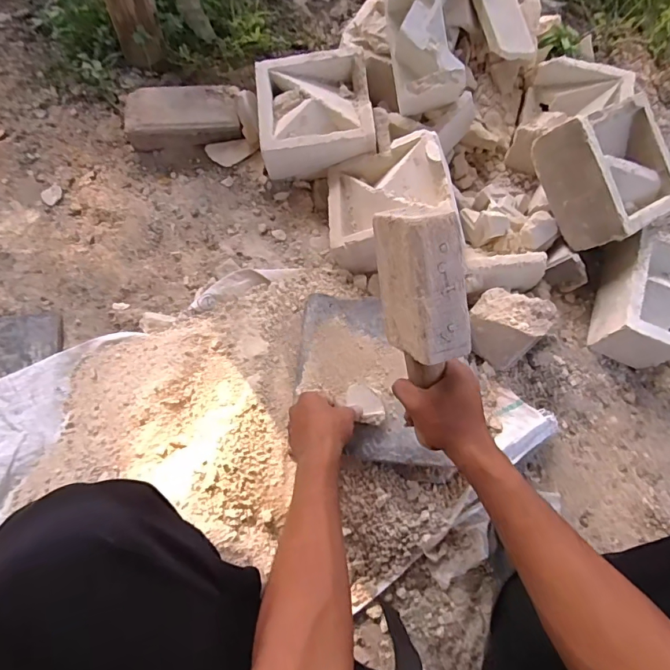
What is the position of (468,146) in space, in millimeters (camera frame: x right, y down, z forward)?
(268, -378, 913)

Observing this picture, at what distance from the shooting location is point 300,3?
42.54 inches

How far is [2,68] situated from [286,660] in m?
1.24

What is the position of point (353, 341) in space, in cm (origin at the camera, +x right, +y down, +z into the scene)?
(2.8, 0.9, 68.2)

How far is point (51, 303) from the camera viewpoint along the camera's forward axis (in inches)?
29.65

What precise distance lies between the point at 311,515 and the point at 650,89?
113.8 centimetres

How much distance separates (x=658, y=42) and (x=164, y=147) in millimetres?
1105

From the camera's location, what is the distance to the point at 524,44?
88.2cm

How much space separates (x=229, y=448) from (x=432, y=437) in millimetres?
287

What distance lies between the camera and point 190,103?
0.85 m

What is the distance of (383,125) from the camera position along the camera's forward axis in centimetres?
84.2

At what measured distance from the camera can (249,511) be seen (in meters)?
0.60

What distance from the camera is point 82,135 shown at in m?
0.89

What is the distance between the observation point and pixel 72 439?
0.65 meters

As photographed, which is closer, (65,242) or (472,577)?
(472,577)

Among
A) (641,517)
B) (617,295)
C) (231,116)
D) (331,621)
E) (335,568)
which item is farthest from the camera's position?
(231,116)

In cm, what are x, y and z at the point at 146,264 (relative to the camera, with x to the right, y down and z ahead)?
(-32.8, -12.3, 79.1)

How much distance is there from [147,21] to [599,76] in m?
0.87

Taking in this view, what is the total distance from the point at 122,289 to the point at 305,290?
1.035 feet

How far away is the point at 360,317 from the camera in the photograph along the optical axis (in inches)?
27.39

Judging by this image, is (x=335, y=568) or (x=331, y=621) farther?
(x=335, y=568)

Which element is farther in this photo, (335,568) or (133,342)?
(133,342)

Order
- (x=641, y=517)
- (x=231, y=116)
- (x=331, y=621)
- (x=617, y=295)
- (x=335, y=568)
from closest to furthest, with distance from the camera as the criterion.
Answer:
(x=331, y=621), (x=335, y=568), (x=641, y=517), (x=617, y=295), (x=231, y=116)
